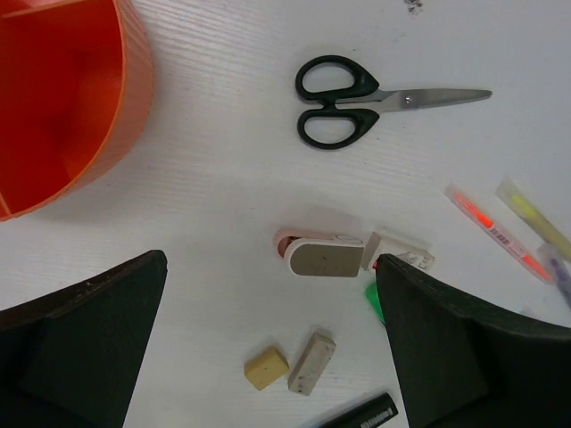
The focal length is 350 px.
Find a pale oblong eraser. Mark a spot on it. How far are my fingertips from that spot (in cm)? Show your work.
Where the fingertips would meet: at (269, 259), depth ~ 14.9 cm
Pale oblong eraser: at (319, 349), depth ~ 29.4 cm
Ahead = object depth - fingertip depth = 29.4 - 14.9 = 14.5 cm
Right of the fingertips ~ 3.7 cm
Down from the fingertips ~ 9.3 cm
Distance = sqrt(ahead**2 + right**2 + down**2) = sqrt(14.5**2 + 3.7**2 + 9.3**2) = 17.6 cm
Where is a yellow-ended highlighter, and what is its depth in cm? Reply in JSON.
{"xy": [508, 192], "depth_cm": 29.7}
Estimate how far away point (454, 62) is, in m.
0.260
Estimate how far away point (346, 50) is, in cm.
24.6
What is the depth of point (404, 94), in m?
0.258
